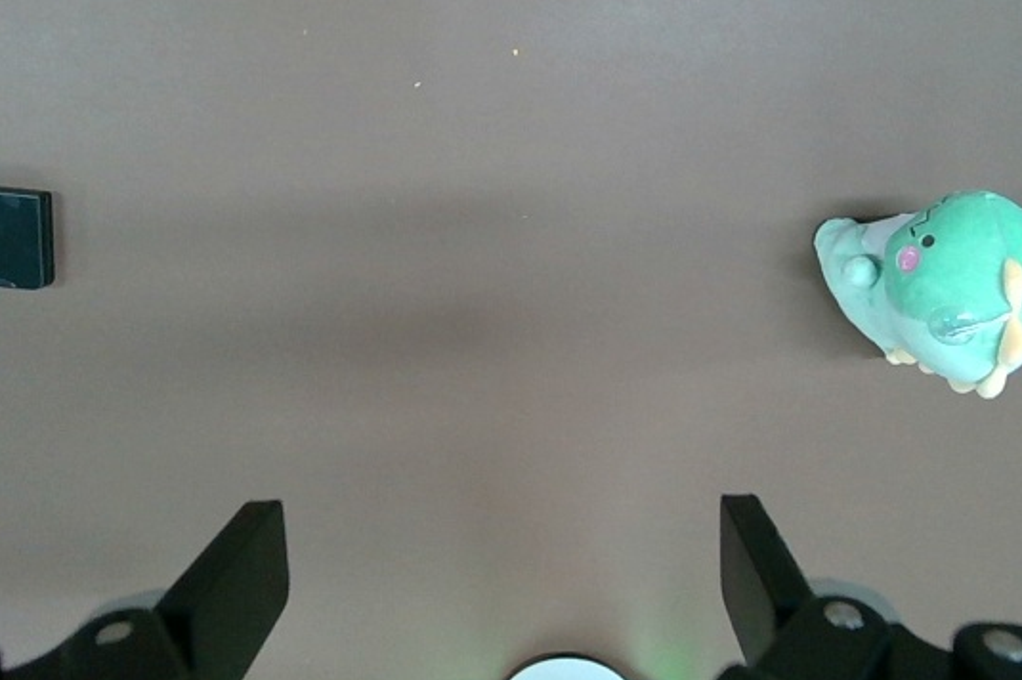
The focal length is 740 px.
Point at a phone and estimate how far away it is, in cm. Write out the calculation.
Pixel: (2, 235)
Endpoints: (2, 188), (2, 287)
Apparent size = 287 − 188 = 99 px
Real size ≈ 8.6 cm
Distance = focal length × real size / apparent size = 740 × 8.6 / 99 = 64.3 cm
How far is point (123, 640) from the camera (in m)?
0.101
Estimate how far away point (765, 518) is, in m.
0.136
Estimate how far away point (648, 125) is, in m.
0.603
